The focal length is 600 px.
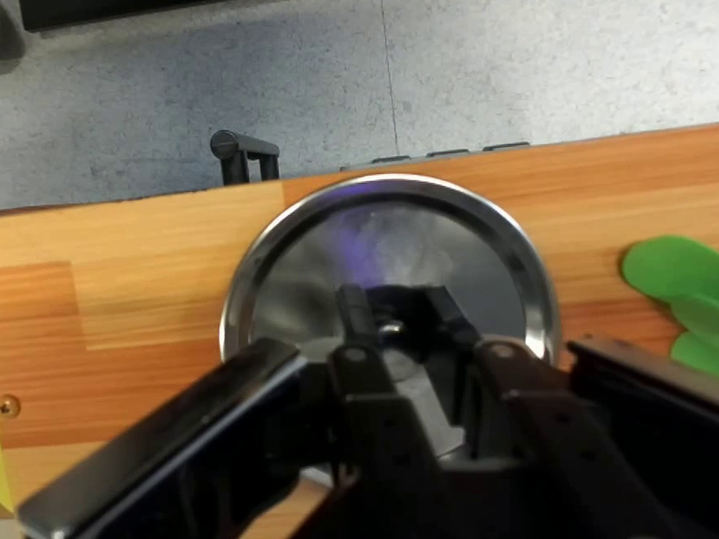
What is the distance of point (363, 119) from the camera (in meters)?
0.734

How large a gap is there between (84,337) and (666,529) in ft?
0.549

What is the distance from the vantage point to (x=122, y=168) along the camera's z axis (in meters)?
0.746

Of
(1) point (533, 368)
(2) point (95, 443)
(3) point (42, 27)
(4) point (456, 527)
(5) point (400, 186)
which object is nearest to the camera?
(4) point (456, 527)

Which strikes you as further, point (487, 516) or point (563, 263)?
point (563, 263)

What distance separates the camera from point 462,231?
175 mm

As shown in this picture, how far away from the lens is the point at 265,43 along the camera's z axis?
723 mm

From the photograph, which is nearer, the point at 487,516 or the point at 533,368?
the point at 487,516

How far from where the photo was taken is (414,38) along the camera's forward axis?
2.367 feet

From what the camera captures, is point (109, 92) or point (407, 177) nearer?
point (407, 177)

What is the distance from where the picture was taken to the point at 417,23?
0.720 metres

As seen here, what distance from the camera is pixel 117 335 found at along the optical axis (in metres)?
0.187

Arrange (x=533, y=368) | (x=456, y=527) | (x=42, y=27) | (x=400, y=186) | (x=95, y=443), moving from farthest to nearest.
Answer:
(x=42, y=27)
(x=95, y=443)
(x=400, y=186)
(x=533, y=368)
(x=456, y=527)

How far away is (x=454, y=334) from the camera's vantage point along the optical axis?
142mm

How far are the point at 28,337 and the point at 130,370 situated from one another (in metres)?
0.036

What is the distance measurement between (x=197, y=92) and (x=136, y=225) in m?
0.602

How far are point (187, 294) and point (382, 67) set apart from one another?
60.2 centimetres

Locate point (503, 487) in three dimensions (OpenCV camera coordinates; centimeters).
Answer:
(2.1, 3.2, 9.2)

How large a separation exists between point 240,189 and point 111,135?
0.643 meters

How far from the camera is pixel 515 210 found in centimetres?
18.2

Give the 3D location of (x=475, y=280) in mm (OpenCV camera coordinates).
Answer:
(33, 3, 177)

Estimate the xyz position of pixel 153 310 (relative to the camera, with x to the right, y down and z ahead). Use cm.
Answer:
(-6.5, 1.3, 18.5)

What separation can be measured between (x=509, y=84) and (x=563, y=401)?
2.241ft
